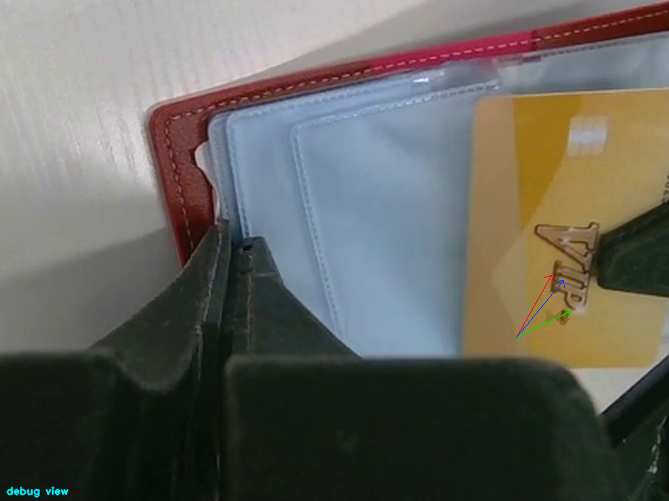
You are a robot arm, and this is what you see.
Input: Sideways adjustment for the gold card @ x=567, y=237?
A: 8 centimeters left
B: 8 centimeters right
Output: B
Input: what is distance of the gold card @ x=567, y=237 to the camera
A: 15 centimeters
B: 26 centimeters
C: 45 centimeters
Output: A
